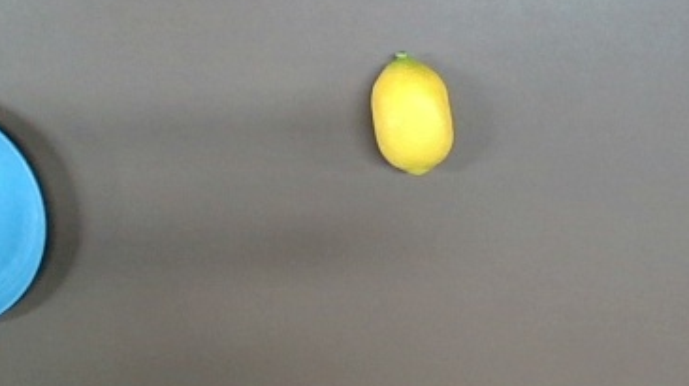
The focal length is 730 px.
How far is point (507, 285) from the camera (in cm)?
61.4
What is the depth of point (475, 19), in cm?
57.2
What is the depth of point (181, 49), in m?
0.581
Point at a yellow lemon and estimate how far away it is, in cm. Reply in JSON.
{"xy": [409, 100], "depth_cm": 53.1}
